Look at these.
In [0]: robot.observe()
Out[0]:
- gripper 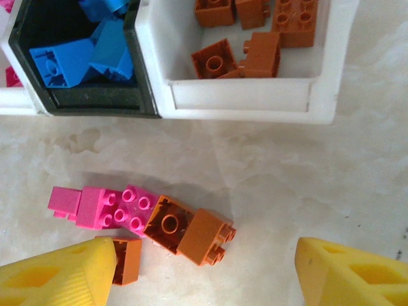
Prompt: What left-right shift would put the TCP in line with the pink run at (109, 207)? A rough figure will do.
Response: left by 0.08 metres

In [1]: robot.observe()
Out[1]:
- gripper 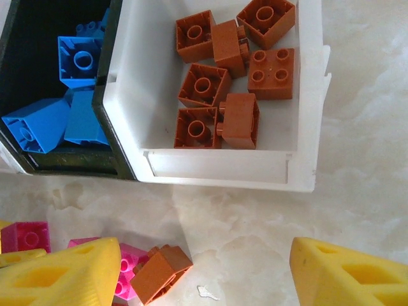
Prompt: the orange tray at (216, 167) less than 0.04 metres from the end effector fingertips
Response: no

